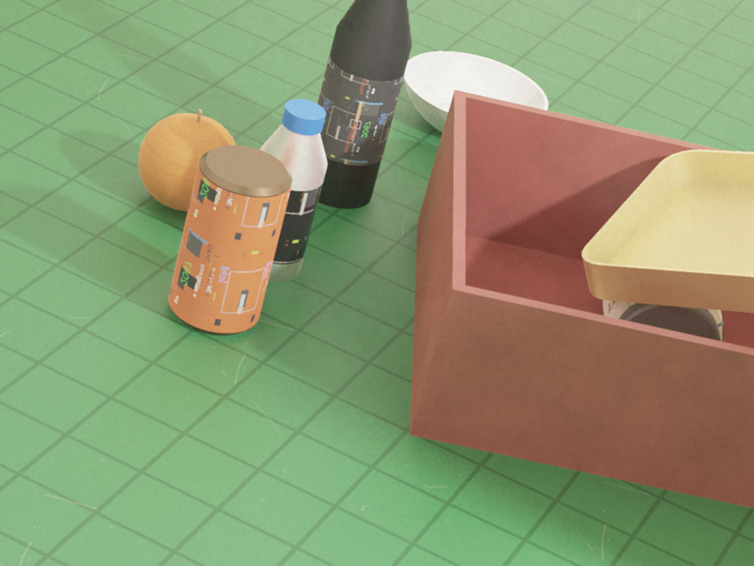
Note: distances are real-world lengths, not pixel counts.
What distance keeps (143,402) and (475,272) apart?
13.77 inches

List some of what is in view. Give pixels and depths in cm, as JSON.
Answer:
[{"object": "can", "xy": [229, 239], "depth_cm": 169.2}]

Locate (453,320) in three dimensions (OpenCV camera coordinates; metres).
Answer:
(0.051, 0.025, 1.639)

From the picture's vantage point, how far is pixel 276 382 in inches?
67.07

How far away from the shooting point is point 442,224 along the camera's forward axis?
1765 mm

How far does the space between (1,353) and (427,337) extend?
0.963 feet

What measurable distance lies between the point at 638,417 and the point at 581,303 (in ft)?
0.755

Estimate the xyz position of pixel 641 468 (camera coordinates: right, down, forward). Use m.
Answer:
(0.183, 0.128, 1.695)

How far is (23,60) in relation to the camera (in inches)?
79.58

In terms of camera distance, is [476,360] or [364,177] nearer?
[476,360]

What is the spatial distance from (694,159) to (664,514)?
32.3 centimetres

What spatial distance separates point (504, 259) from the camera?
1.921m

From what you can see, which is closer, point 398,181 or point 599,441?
point 599,441

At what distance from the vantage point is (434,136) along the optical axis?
2078 millimetres

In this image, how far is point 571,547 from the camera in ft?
5.313

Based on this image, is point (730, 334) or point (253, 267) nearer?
point (253, 267)

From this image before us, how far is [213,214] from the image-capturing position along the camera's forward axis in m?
1.687

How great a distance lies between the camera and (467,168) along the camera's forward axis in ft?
6.265
